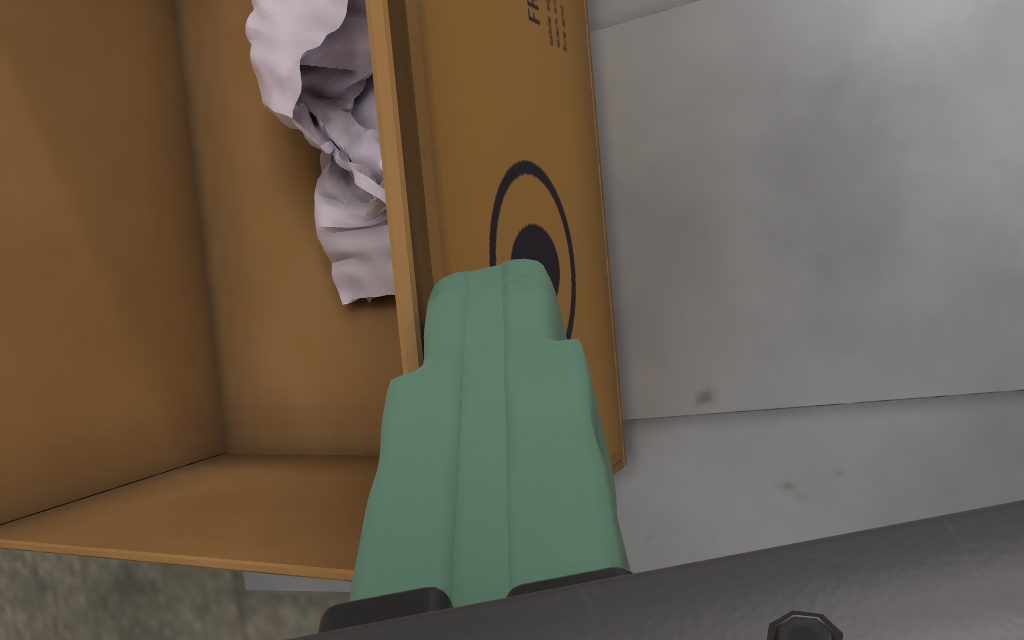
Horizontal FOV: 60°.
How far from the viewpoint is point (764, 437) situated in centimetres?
38.8

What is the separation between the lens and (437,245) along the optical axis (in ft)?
0.886

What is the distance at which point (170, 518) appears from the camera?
1.245ft

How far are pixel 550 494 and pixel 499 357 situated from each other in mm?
32

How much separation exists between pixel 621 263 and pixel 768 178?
75mm

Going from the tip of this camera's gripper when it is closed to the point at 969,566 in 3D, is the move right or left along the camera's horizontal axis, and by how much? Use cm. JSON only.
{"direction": "right", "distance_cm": 3.3}

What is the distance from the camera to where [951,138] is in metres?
0.342

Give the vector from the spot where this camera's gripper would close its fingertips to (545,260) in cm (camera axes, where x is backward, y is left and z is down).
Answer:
(-18.9, -1.5, -2.2)

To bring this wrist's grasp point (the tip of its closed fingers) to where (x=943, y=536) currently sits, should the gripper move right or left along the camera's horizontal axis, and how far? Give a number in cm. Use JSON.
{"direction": "right", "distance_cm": 3.2}

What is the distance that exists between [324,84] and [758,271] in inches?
8.89

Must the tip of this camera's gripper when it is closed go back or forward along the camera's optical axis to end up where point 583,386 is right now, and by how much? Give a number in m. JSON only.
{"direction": "back", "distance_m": 0.043}

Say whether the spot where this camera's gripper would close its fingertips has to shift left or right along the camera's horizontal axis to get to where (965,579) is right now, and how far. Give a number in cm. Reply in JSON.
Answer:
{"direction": "right", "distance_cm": 3.2}

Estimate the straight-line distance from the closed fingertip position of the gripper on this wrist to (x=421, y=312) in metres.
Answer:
0.014

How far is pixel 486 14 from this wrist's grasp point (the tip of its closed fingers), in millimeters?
188

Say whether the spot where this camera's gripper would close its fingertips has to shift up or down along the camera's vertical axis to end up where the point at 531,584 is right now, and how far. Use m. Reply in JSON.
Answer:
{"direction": "down", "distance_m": 0.025}

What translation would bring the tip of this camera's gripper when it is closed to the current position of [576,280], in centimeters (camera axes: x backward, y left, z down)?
(-21.6, -2.9, -1.6)

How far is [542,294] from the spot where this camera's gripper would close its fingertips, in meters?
0.019

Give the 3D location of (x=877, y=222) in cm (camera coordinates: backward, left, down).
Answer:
(-35.6, -14.8, -3.9)

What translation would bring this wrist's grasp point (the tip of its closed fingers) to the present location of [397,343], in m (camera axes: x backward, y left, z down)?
(-0.307, 0.058, 0.013)

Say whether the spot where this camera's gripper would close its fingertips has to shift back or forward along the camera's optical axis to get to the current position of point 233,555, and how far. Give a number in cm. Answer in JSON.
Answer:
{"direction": "forward", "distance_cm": 16.6}
